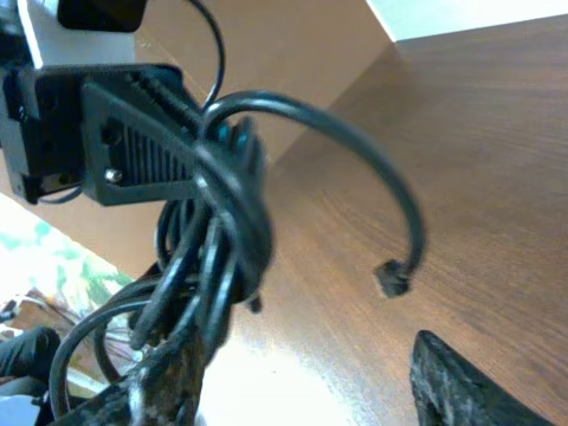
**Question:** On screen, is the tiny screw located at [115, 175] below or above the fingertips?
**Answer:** In the photo, the tiny screw located at [115, 175] is above the fingertips.

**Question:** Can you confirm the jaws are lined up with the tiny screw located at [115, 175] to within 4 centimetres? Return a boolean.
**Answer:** False

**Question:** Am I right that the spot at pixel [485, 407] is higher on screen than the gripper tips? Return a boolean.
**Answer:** False.

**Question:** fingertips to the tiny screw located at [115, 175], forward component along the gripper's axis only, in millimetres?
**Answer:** 108 millimetres more.

